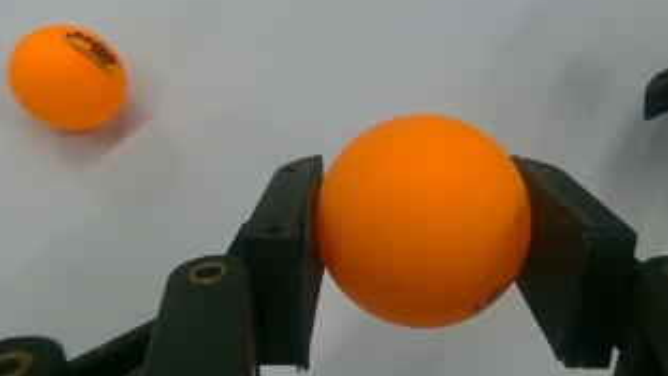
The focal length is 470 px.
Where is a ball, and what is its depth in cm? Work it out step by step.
Pixel: (65, 65)
Edges: (67, 26), (67, 129)
Apparent size = 129 - 26 = 103 px
Real size ≈ 3.9 cm
Depth = focal length · real size / apparent size = 470 · 3.9 / 103 = 17.8 cm
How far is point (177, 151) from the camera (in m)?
0.20
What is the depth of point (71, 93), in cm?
17.2
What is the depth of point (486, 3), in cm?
28.7
